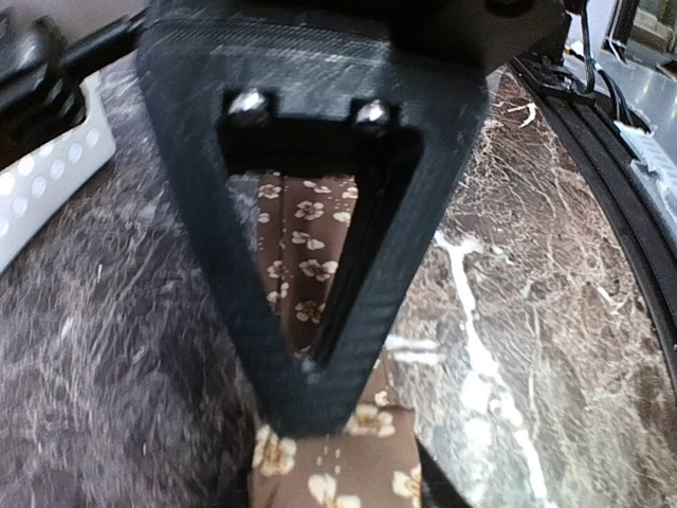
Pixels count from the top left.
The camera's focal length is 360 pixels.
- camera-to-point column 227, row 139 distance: 60 millimetres.
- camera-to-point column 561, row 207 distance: 166 millimetres.
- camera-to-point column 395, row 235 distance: 65 millimetres.
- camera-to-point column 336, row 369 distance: 67 millimetres.
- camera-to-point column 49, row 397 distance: 101 millimetres.
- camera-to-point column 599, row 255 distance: 145 millimetres.
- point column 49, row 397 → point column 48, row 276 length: 64 millimetres.
